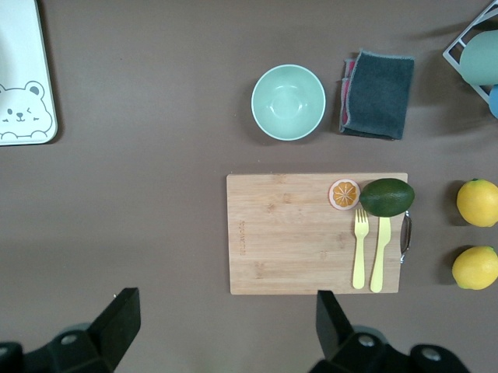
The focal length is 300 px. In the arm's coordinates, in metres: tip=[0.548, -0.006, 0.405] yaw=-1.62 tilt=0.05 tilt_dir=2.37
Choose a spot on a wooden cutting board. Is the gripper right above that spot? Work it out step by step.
Wooden cutting board: at (315, 231)
Where the gripper would land: (250, 187)
Offset right in the image ≈ 0.121 m
Offset up in the image ≈ -0.086 m
Image right, in the arm's axes = (cos(yaw), sin(yaw)) = (cos(-1.62), sin(-1.62)) = (-0.049, -0.999)
Image up, in the arm's axes = (-sin(yaw), cos(yaw)) = (0.999, -0.049)
Move = offset right · image right + offset up · image up = 0.121 · (-0.049, -0.999) + (-0.086) · (0.999, -0.049) = (-0.092, -0.117) m
Goal = tip + move = (0.548, -0.006) + (-0.092, -0.117) = (0.456, -0.123) m
Distance to move = √((-0.092)² + (-0.117)²) = 0.149 m
Lined up (within 0.02 m)? 0.149 ≥ 0.02, so no
